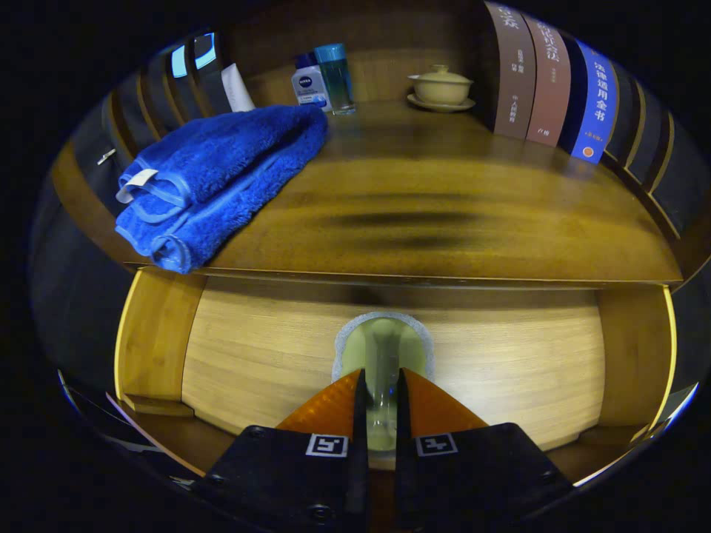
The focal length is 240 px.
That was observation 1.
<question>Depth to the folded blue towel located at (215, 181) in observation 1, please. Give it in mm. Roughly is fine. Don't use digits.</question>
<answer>one hundred twenty-five millimetres</answer>
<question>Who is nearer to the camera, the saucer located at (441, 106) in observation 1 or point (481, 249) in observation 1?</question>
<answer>point (481, 249) in observation 1</answer>
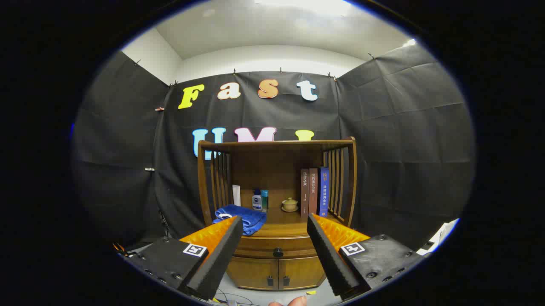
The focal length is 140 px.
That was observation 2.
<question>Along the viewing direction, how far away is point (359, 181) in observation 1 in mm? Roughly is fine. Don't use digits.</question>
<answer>one hundred fifty-four millimetres</answer>
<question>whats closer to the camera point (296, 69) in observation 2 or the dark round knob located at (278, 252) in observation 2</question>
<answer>the dark round knob located at (278, 252) in observation 2</answer>
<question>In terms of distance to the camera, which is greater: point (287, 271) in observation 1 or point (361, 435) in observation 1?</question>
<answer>point (287, 271) in observation 1</answer>
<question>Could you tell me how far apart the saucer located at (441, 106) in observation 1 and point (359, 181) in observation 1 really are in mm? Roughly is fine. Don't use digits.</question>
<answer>one hundred eighty-six millimetres</answer>
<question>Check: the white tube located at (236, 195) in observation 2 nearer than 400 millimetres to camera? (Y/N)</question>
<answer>N</answer>
